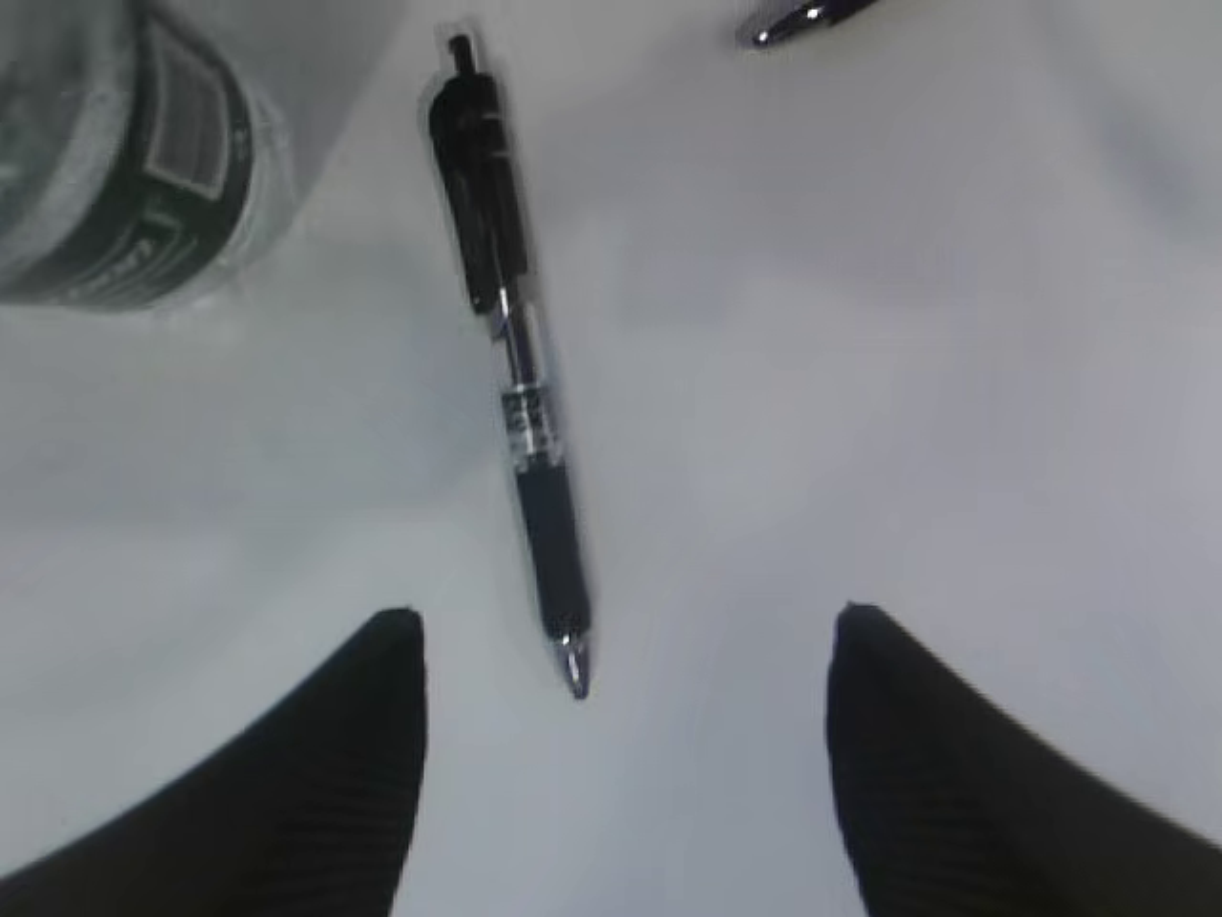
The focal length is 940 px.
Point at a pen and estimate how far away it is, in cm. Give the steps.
Pixel: (468, 132)
Edge pixels: (450, 42), (581, 698)
Apparent size = sqrt((581 - 450)**2 + (698 - 42)**2) = 669 px
Actual size ~ 14.8 cm
Depth = focal length * actual size / apparent size = 940 * 14.8 / 669 = 20.8 cm
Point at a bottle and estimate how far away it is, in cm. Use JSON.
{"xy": [146, 176], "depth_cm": 13.5}
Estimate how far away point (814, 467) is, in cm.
22.0
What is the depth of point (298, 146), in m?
0.205
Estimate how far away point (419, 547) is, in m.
0.216
